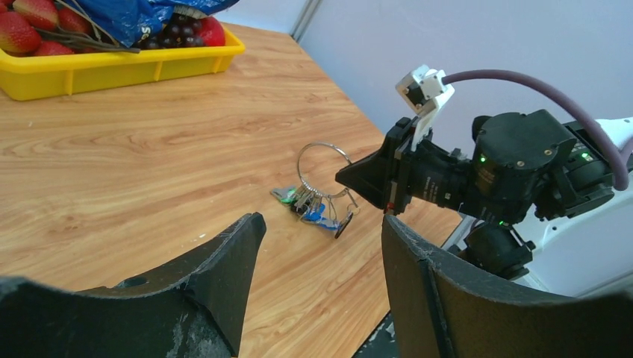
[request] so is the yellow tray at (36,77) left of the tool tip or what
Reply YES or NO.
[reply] YES
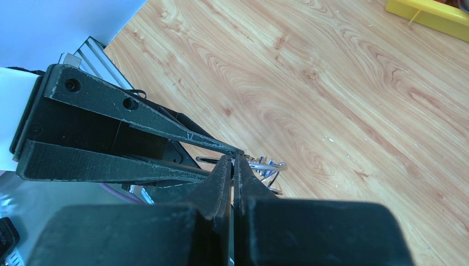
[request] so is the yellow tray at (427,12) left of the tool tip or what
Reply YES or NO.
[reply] NO
